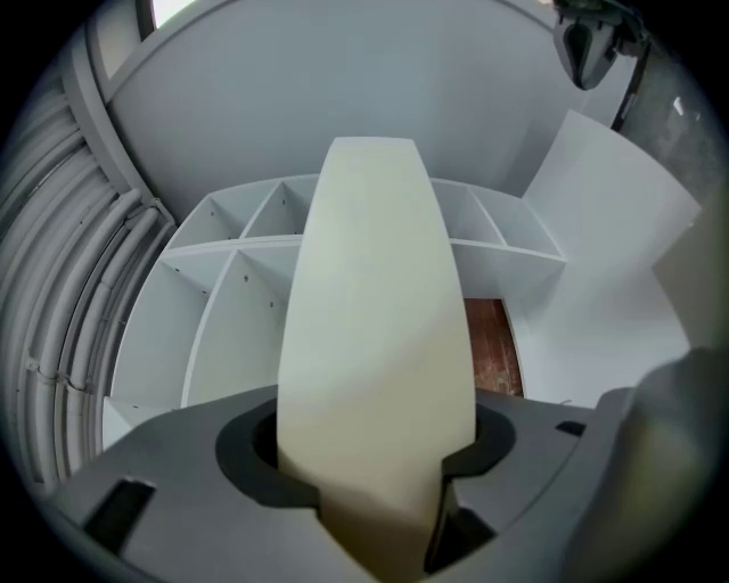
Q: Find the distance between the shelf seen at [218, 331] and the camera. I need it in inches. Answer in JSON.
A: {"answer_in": 9.7}
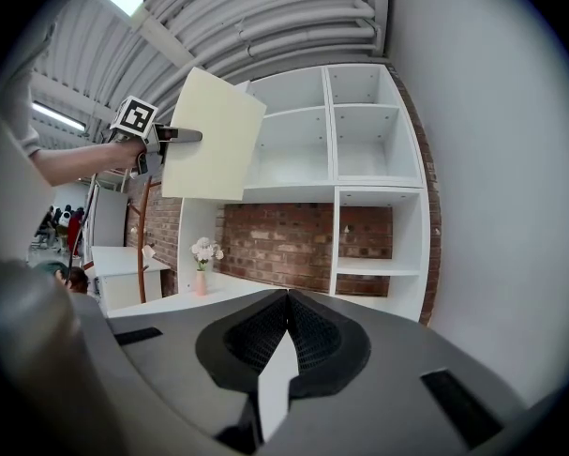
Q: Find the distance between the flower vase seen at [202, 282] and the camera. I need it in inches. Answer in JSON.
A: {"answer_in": 25.6}
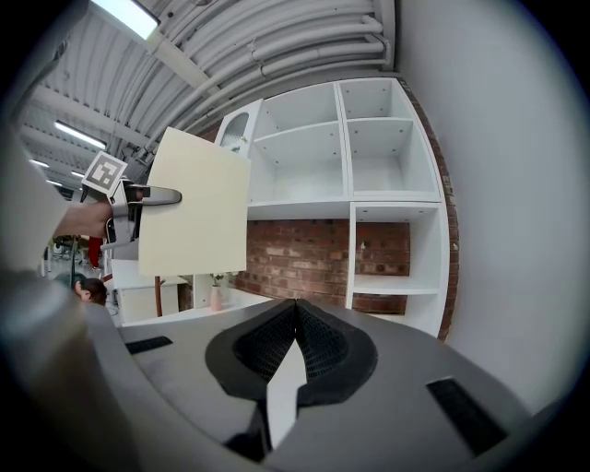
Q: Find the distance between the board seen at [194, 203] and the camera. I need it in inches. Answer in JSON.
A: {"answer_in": 10.2}
